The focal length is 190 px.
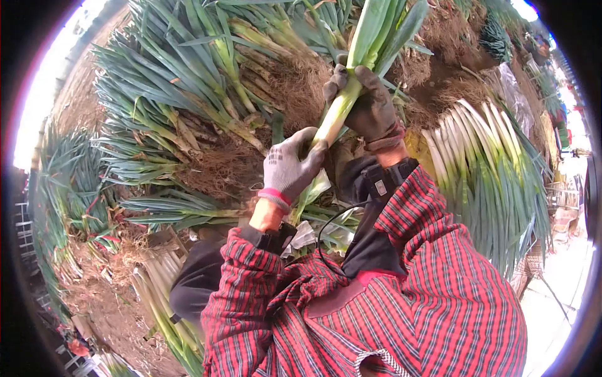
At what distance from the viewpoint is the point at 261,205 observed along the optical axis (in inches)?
11.43

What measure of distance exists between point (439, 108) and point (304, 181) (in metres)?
0.88

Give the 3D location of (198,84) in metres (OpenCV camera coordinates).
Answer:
(-0.373, -0.394, 0.491)

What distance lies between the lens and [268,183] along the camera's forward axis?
11.59 inches

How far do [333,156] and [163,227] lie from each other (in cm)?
91.5

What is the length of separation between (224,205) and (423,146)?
0.94 metres

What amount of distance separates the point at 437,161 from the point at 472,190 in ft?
0.76

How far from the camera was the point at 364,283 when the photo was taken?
0.28 metres

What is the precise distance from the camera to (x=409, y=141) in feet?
2.57

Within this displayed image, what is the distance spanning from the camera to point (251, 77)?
1.871 ft

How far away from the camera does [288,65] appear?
50.7 cm

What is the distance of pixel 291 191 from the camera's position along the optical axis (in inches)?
11.04

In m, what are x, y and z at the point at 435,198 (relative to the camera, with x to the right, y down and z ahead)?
(0.211, -0.003, 0.270)

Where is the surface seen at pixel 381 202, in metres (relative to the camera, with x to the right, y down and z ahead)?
(0.125, 0.004, 0.309)

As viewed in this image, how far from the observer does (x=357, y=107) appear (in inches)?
11.29

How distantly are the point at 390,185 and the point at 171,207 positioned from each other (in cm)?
88.7

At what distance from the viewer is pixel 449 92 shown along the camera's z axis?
0.63 meters
